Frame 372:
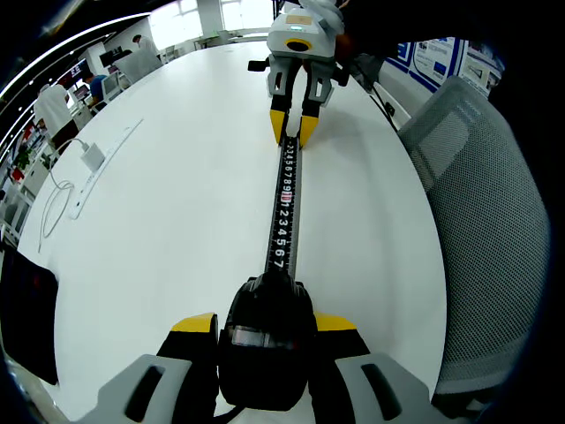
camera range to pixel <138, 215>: 7.9 inches
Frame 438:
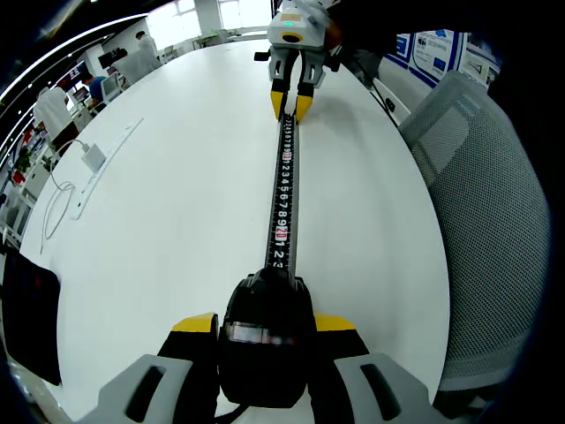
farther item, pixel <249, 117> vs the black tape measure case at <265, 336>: pixel <249, 117>
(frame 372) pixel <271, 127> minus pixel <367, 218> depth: 3.2 inches
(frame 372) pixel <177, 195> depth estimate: 8.3 inches
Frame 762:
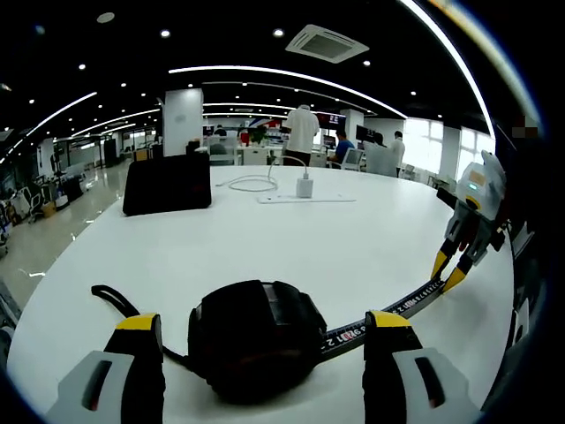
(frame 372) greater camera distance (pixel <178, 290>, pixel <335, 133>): pixel <335, 133>
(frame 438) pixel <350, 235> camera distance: 6.9 inches
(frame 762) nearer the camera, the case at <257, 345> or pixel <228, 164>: the case at <257, 345>
